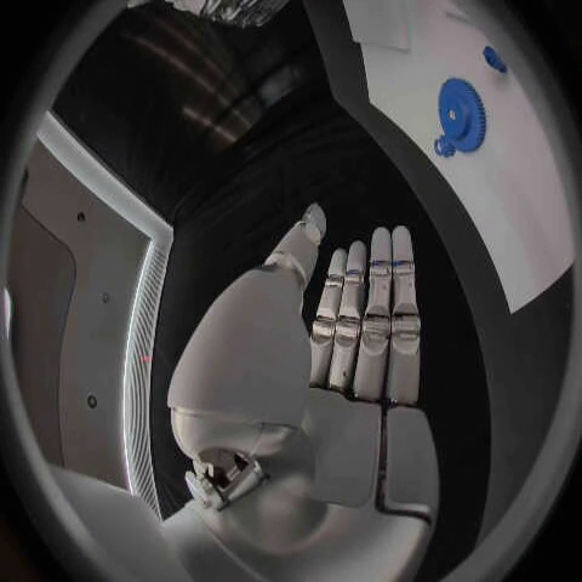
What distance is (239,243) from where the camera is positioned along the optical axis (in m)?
1.010

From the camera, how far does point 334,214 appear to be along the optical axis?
30.09 inches

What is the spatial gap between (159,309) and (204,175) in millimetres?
1139

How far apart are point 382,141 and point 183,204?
182.7cm

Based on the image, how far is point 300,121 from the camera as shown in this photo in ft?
3.356

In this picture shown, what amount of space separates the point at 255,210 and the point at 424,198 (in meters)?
0.993

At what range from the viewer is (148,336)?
1.154m

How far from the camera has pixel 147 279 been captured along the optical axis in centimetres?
124.0

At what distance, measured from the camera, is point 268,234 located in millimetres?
918

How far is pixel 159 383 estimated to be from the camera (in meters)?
1.070

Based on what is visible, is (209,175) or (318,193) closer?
(318,193)

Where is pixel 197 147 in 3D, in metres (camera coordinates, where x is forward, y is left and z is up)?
(0.998, 0.786, 0.936)

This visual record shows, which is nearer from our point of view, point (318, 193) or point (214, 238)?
point (318, 193)

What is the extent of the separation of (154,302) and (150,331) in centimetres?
23.7

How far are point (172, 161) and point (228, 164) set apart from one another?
0.509 meters

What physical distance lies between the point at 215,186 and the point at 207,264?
0.711m

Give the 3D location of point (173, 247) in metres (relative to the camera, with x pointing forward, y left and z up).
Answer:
(1.503, 1.324, 0.380)

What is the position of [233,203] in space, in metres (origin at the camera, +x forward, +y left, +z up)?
(1.168, 0.474, 0.554)

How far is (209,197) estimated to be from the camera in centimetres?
140.8

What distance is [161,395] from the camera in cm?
101.1

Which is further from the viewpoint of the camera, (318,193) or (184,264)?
(184,264)
